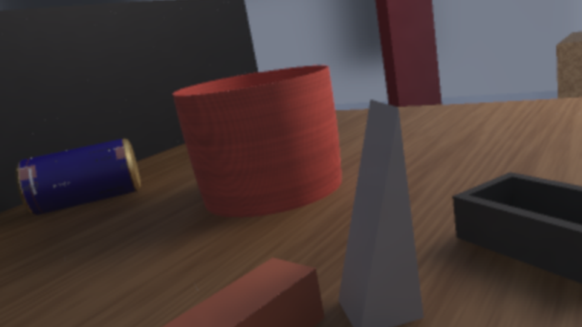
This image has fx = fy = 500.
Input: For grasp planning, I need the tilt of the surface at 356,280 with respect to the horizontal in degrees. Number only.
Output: 72
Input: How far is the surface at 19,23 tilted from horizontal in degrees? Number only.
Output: 90
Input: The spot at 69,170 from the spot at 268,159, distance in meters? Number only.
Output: 0.26
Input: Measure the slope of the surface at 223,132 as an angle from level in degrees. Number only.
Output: 89
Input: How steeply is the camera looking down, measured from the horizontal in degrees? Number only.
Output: 15
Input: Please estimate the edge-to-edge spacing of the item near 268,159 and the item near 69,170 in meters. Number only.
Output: 0.10
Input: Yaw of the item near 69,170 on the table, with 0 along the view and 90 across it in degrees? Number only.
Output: 77
